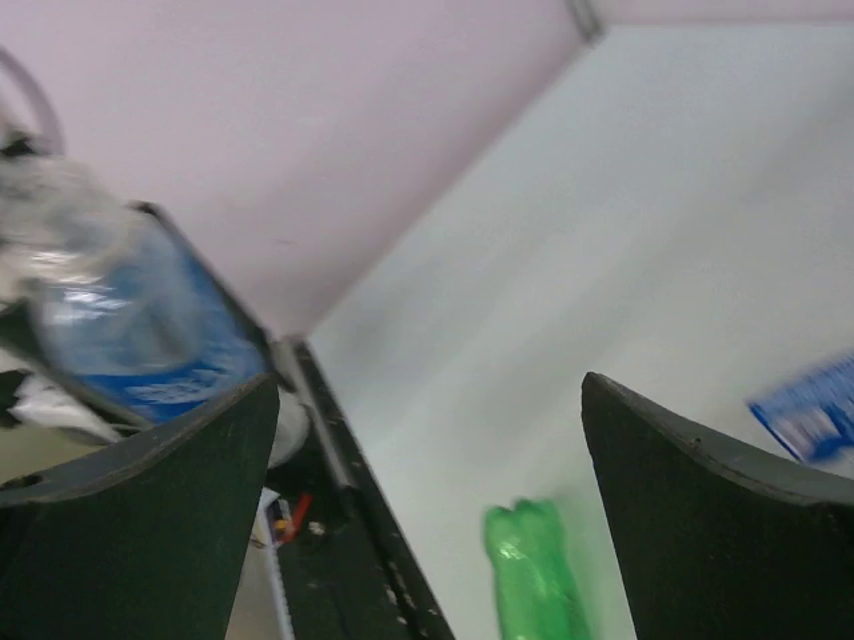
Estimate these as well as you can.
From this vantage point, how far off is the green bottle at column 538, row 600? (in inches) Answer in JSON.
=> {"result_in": 13.8}
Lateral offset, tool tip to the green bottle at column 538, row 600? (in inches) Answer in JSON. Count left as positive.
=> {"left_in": -2.9}
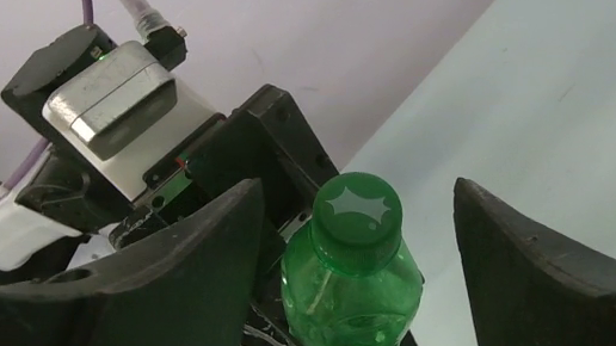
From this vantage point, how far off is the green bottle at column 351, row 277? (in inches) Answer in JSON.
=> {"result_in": 6.6}
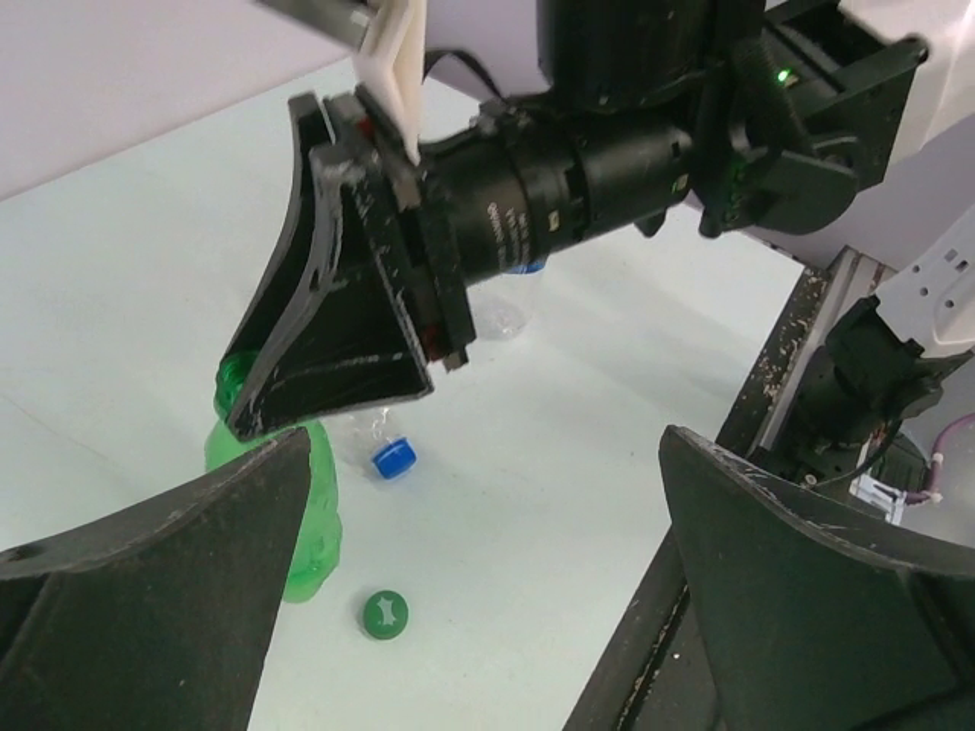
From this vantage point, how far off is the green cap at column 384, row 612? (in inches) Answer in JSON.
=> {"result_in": 15.6}
